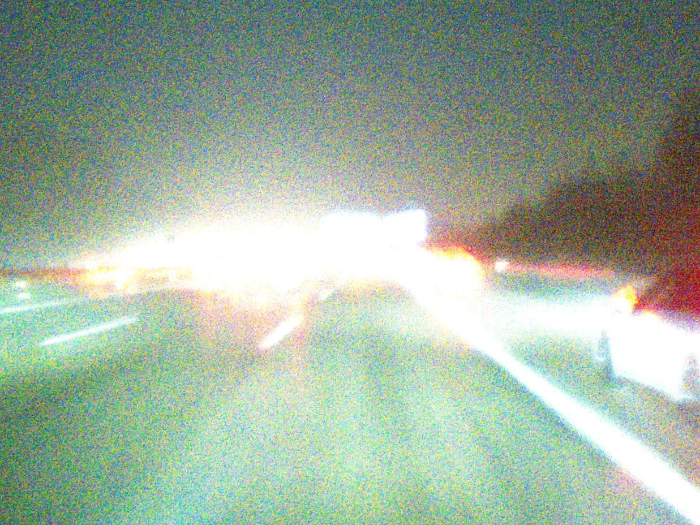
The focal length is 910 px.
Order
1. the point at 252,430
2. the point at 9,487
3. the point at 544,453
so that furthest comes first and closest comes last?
the point at 252,430
the point at 544,453
the point at 9,487

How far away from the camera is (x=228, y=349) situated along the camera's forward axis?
14.2 metres

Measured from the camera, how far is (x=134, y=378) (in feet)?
37.0

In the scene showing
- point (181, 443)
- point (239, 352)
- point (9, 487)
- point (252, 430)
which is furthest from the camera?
point (239, 352)

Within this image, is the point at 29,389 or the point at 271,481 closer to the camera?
the point at 271,481

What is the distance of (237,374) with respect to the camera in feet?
38.3

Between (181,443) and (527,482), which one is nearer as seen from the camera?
(527,482)

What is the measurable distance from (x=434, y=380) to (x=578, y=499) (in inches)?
214

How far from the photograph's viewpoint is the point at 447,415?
8.81 meters

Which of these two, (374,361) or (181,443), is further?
(374,361)

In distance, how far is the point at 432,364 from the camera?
1250cm

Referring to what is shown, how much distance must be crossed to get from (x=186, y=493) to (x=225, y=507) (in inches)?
13.5

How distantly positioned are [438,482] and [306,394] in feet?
12.9

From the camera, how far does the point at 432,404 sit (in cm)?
932

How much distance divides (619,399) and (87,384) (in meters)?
5.98

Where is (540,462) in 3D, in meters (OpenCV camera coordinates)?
(1.42, 1.42, 6.78)

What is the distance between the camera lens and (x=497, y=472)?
6.47m

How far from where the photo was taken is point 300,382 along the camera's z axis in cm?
1117

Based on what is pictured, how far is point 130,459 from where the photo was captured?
6884 millimetres

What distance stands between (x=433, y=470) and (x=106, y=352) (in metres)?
8.81

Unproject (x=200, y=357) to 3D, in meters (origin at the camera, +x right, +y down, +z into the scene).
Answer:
(-2.20, 1.33, 13.61)

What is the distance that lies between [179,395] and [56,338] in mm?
7144

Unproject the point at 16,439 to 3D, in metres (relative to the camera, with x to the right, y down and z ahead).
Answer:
(-2.71, 1.38, 7.56)
